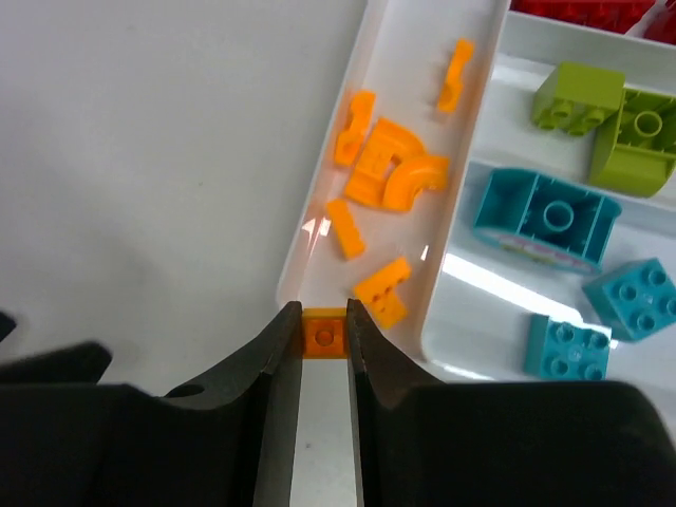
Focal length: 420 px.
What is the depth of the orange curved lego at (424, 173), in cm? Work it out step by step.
Physical span ≈ 4.3 cm
Endpoints: (383, 201), (448, 158)
Span in the image = √((448 − 383)² + (201 − 158)²) = 78 px
Distance from the camera = focal length × physical span / span in the image = 420 × 4.3 / 78 = 23.2 cm
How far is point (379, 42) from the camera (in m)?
0.247
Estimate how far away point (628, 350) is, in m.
0.216
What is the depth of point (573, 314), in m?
0.220
